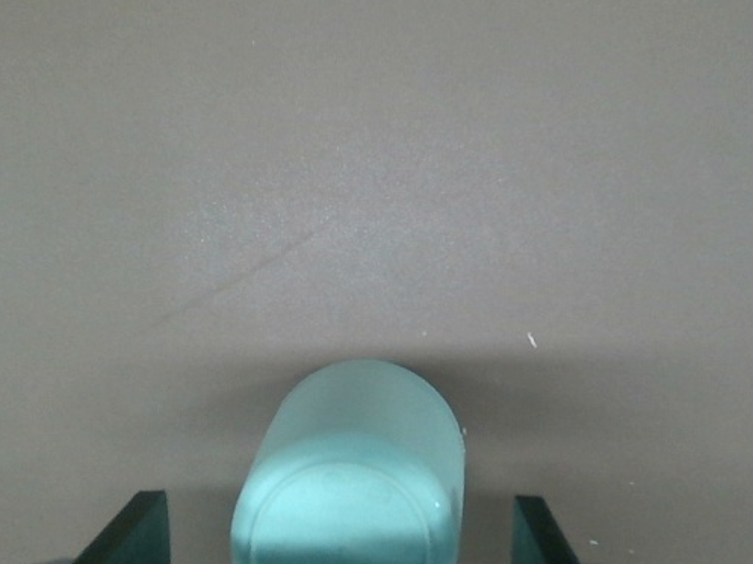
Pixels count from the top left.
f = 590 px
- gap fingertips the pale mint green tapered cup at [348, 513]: 1.0 inches.
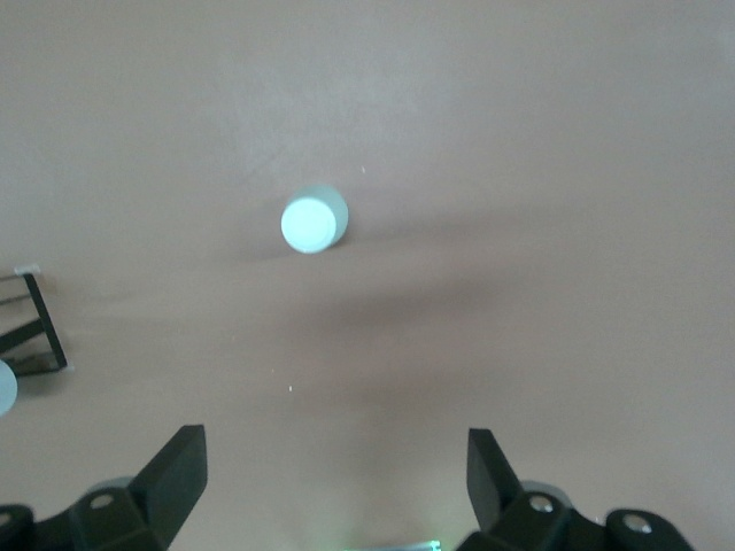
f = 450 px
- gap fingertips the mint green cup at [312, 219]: 12.4 inches.
